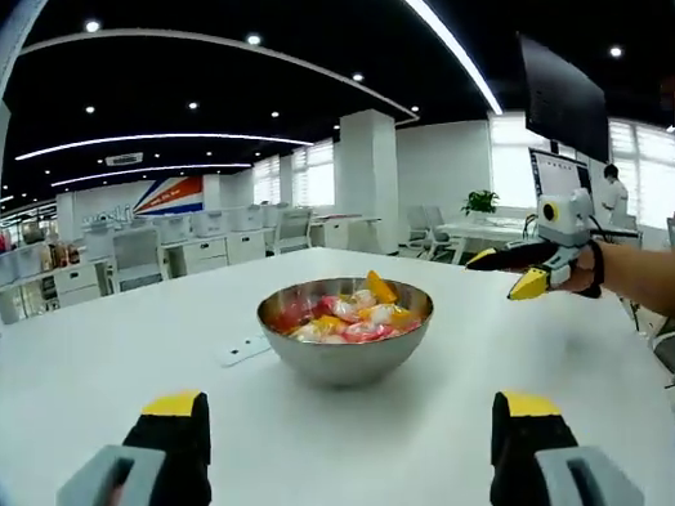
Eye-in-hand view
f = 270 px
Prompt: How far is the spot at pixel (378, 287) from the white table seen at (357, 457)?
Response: 0.23 m.

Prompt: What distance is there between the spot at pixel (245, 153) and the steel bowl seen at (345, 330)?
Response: 6.89 m.

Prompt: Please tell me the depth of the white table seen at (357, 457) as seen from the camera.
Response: 0.18 m.

